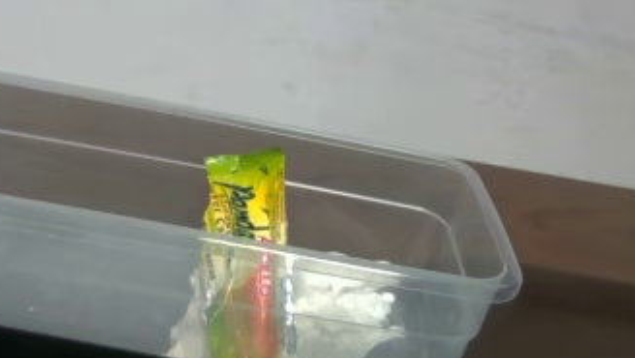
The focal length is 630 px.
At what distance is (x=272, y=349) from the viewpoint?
268mm

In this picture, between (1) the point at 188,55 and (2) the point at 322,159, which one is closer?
(2) the point at 322,159

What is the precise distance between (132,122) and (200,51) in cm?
23.6

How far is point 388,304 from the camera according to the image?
252mm

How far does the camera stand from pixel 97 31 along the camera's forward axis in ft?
1.85

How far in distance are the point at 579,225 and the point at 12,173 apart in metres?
0.46

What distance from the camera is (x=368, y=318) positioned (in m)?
0.26

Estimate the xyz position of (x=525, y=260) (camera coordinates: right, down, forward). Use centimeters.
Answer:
(16.1, 6.3, 48.2)

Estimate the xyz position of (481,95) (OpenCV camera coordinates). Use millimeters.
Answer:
(154, -77, 604)

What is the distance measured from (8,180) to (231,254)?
0.20 meters

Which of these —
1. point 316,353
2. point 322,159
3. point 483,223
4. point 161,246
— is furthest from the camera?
point 322,159

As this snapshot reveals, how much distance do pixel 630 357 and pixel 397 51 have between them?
12.72 inches

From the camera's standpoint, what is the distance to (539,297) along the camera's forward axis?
0.44m

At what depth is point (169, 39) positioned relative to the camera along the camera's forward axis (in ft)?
1.87

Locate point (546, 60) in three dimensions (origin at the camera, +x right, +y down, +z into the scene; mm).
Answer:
(211, -108, 592)

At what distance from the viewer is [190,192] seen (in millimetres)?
371

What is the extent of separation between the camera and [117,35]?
56.8 centimetres

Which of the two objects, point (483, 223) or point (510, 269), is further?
point (483, 223)

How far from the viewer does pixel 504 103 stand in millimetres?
608

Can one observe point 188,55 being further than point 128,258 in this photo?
Yes

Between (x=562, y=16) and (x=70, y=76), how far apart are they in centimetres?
44.5

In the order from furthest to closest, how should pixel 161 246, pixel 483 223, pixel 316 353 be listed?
1. pixel 483 223
2. pixel 316 353
3. pixel 161 246

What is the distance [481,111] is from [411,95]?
0.230 ft
